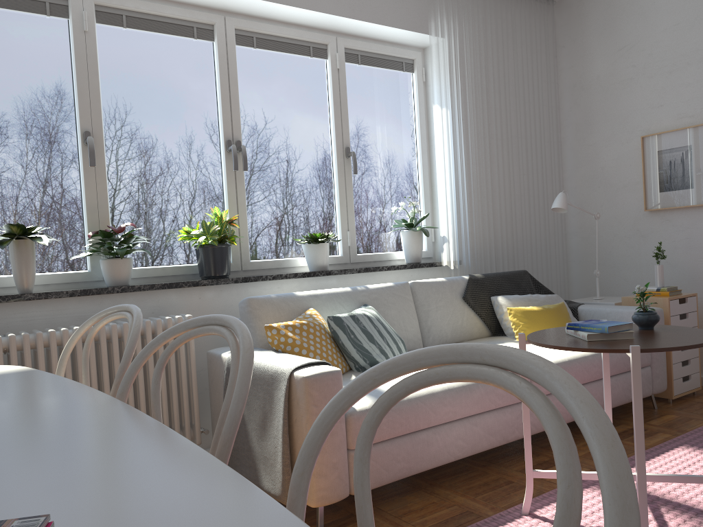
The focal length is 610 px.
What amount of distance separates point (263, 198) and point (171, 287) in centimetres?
88

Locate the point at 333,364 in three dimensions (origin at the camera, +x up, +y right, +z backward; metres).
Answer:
(-0.41, -0.08, -2.75)

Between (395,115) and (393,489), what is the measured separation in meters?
2.58

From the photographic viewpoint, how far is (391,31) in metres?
3.95

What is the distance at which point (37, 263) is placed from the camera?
9.63ft

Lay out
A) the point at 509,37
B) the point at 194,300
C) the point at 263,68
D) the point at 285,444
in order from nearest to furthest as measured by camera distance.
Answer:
the point at 285,444, the point at 194,300, the point at 263,68, the point at 509,37

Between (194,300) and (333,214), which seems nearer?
(194,300)

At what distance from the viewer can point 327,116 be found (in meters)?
3.89

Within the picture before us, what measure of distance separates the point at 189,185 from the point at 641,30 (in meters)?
3.29

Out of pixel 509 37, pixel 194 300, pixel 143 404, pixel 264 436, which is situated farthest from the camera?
pixel 509 37

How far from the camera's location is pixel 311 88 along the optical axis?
382cm

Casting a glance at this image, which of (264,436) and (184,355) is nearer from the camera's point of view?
(264,436)

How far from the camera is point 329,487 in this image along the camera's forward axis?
87.4 inches

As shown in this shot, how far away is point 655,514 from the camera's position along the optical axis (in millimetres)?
2196

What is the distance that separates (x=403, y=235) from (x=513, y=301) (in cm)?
84

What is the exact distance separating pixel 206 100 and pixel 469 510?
8.28ft

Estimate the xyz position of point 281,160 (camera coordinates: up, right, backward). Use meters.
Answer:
(0.69, -0.42, -3.70)

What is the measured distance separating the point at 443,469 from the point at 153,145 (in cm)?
222

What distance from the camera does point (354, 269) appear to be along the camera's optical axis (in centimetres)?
365

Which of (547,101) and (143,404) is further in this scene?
(547,101)

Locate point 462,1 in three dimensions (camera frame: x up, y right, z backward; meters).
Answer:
(1.84, 0.75, -4.10)

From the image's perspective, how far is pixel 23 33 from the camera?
9.55 ft

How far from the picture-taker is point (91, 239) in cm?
304
